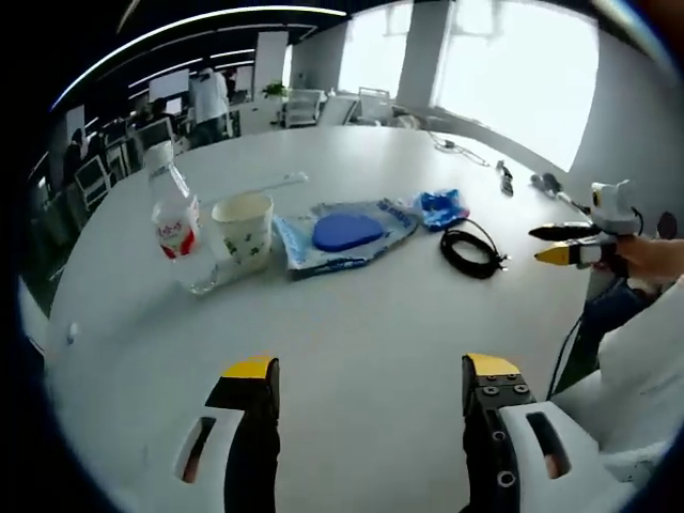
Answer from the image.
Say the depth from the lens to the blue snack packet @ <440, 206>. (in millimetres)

Looks like 414mm.

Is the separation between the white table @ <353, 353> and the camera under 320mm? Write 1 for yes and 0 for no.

1

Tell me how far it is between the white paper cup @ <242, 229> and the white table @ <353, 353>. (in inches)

Roughly 6.6in in a straight line.

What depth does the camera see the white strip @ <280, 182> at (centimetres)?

Looks like 44.5cm.

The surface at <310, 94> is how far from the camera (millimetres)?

2375mm.

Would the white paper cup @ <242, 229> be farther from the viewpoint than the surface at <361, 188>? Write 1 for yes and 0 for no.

0

